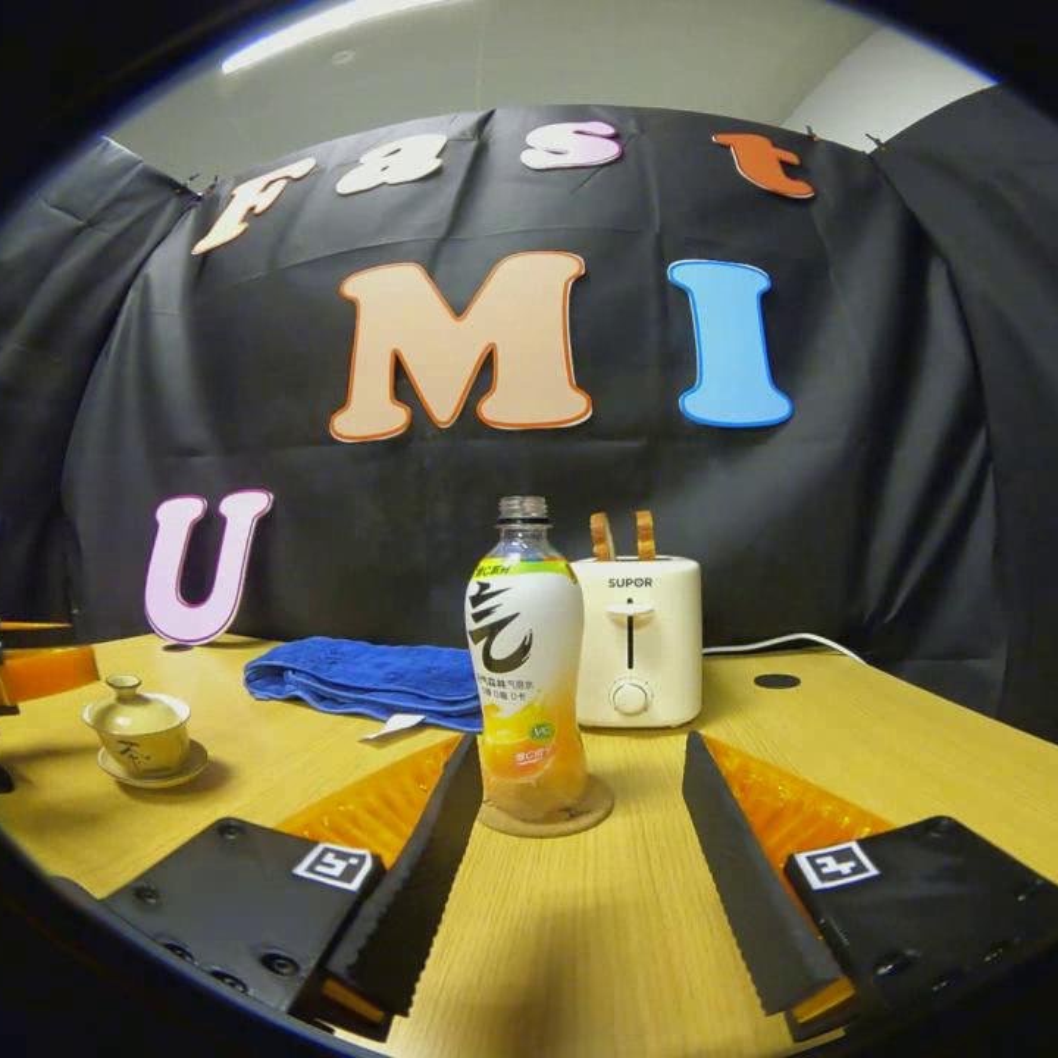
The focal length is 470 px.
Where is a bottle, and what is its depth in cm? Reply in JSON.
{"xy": [522, 589], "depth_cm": 22.8}
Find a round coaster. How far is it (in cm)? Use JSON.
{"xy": [581, 817], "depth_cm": 24.8}
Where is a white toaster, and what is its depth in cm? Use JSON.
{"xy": [639, 663], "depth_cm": 39.1}
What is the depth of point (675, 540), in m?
0.64
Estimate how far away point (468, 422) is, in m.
0.63
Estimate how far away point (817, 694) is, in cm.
44.7
